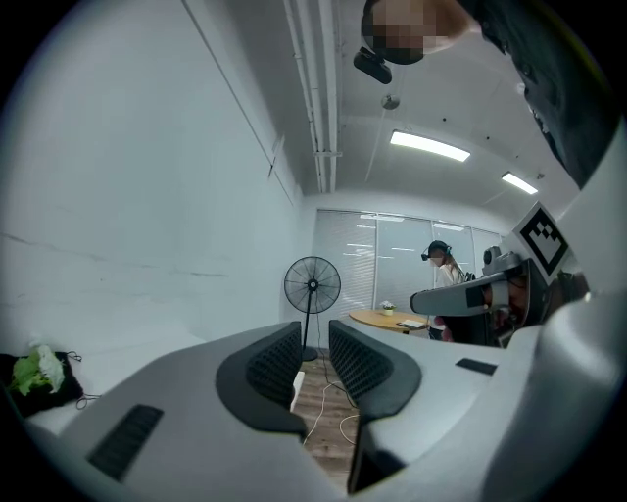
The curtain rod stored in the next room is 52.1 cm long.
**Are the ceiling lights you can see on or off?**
They are on

**Measured from the camera, is the shared black pedestal fan at (312,285) farther than point (251,296)? Yes or no?**
Yes

**What's the distance from my viewpoint to point (277,145) in metres? Number only.**
1.37

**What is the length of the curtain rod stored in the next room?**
52.1 cm

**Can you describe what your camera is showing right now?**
A fisheye view past dark gripper jaws shows a white-walled room with a standing fan, a round wooden table, a person wearing headgear, robotic equipment on the right and another person close by at the top.

